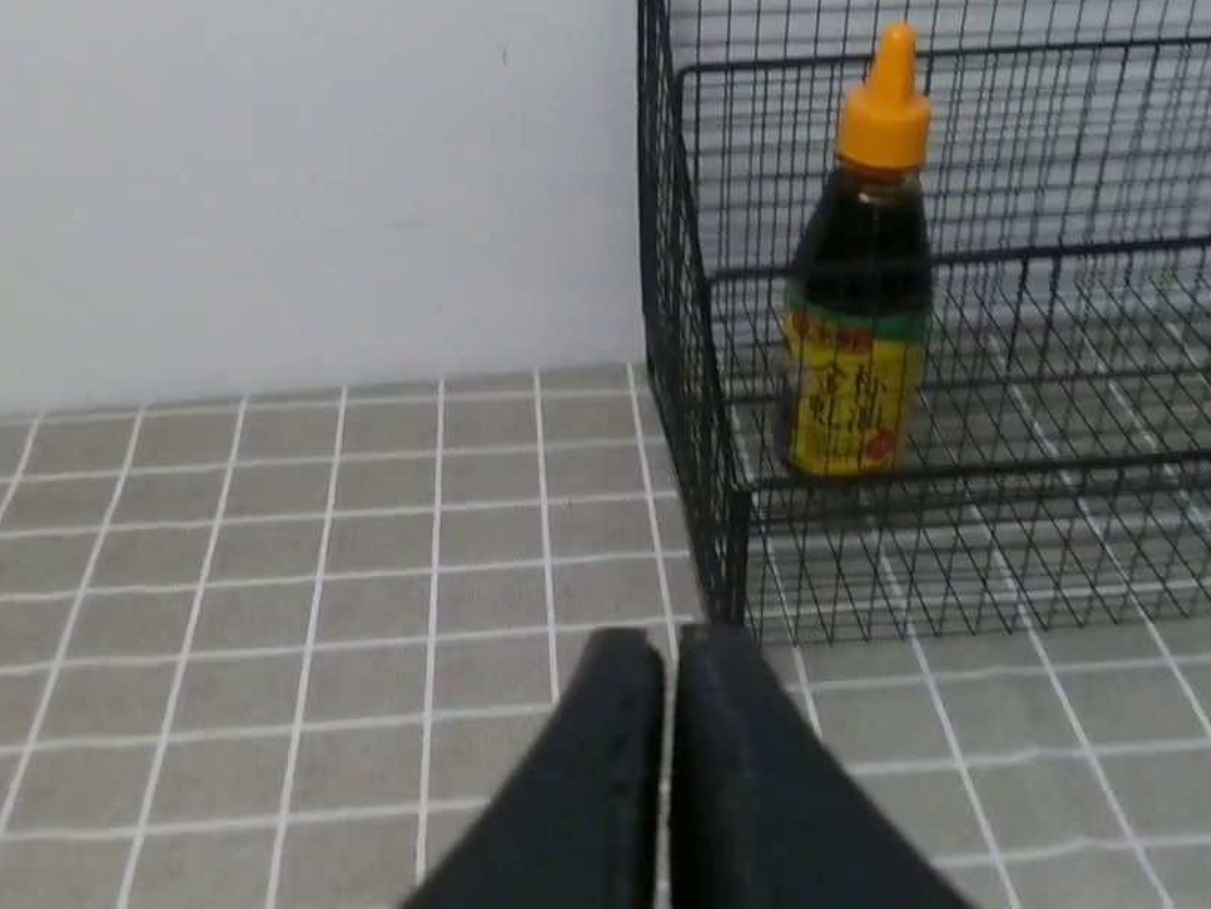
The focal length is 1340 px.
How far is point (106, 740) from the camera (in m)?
0.49
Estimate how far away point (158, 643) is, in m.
0.53
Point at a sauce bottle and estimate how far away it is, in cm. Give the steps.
Position in the image: (860, 287)
Endpoints: (799, 242), (928, 259)
Apparent span = √((928 − 799)² + (259 − 242)²) = 130 px
Real span ≈ 4.8 cm
Distance from the camera = focal length × real span / apparent span = 1340 × 4.8 / 130 = 49.5 cm
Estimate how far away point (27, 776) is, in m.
0.48
